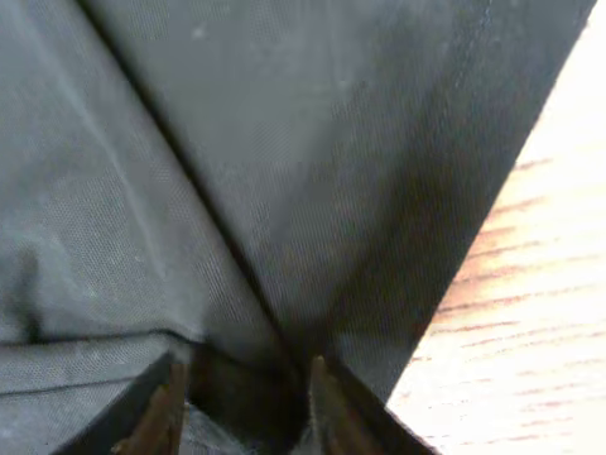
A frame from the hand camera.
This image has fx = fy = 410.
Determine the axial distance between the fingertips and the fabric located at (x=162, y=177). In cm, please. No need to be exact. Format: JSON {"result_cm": 3}
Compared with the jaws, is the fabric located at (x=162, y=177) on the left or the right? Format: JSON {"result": "left"}
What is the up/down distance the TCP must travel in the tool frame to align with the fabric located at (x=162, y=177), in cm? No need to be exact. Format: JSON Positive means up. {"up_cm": 4}
